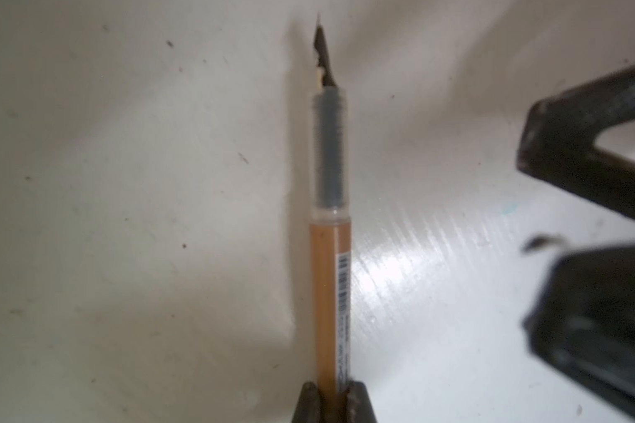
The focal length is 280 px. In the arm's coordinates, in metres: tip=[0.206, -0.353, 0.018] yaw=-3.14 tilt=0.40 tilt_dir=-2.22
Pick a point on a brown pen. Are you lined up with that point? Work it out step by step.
Brown pen: at (329, 293)
Where the gripper would land: (332, 401)
Gap right in the picture ≈ -0.003 m
Gap up in the picture ≈ 0.038 m
Picture right, in the arm's axes = (cos(yaw), sin(yaw)) = (cos(-3.14), sin(-3.14)) = (-1.000, -0.002)
Picture up, in the arm's axes = (-sin(yaw), cos(yaw)) = (0.002, -1.000)
Move = gap right × picture right + gap up × picture up = -0.003 × (-1.000, -0.002) + 0.038 × (0.002, -1.000) = (0.003, -0.038) m
Target = tip + move = (0.206, -0.353) + (0.003, -0.038) = (0.209, -0.391) m
Distance to move = √(0.003² + (-0.038)²) = 0.038 m
Lined up (within 0.02 m)? 0.038 ≥ 0.02, so no
